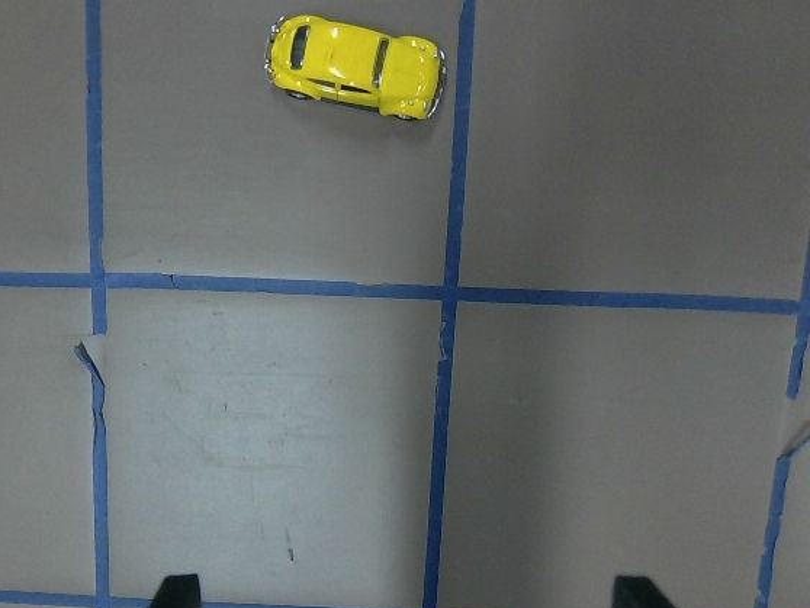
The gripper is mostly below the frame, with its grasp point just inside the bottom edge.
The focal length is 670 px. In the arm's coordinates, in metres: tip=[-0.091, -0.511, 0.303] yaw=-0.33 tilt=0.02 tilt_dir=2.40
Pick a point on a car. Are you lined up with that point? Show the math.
Car: at (318, 58)
Where the gripper would land: (376, 384)
Gap right in the picture ≈ -0.033 m
Gap up in the picture ≈ 0.208 m
Picture right, in the arm's axes = (cos(yaw), sin(yaw)) = (cos(-0.33), sin(-0.33)) = (0.946, -0.324)
Picture up, in the arm's axes = (-sin(yaw), cos(yaw)) = (0.324, 0.946)
Move = gap right × picture right + gap up × picture up = -0.033 × (0.946, -0.324) + 0.208 × (0.324, 0.946) = (0.036, 0.207) m
Target = tip + move = (-0.091, -0.511) + (0.036, 0.207) = (-0.055, -0.304) m
Distance to move = √(0.036² + 0.207²) = 0.210 m
Lined up (within 0.02 m)? 0.210 ≥ 0.02, so no
